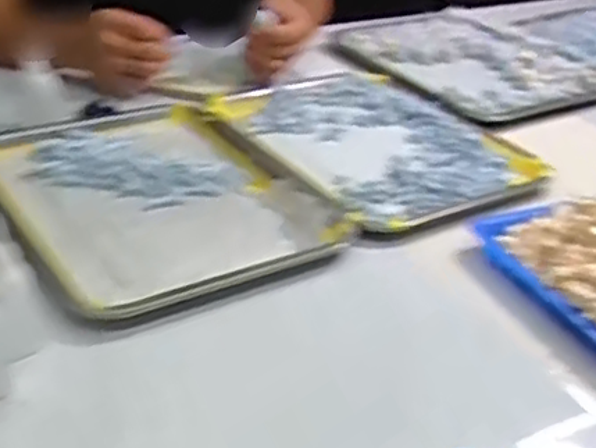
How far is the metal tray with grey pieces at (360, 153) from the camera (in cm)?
90.3
